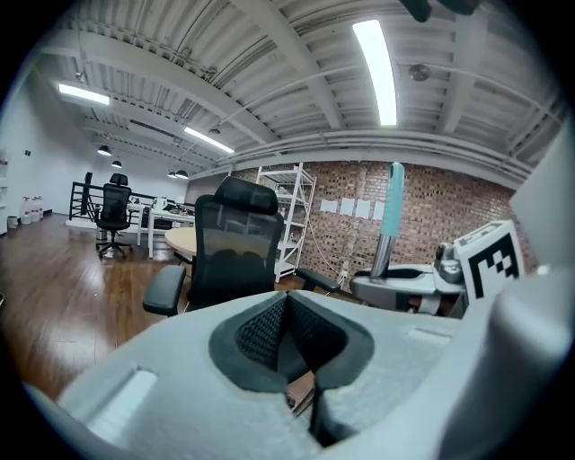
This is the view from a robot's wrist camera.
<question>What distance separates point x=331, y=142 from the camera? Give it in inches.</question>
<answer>Somewhere near 84.0 in.</answer>
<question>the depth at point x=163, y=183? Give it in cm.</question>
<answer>The camera is 386.6 cm from point x=163, y=183.</answer>
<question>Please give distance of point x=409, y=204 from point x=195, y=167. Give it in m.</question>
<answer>About 6.690 m apart.</answer>
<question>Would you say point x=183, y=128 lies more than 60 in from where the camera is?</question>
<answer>yes</answer>
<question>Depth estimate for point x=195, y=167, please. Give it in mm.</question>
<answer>Depth: 4642 mm.</answer>
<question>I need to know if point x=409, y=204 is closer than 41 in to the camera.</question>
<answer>no</answer>
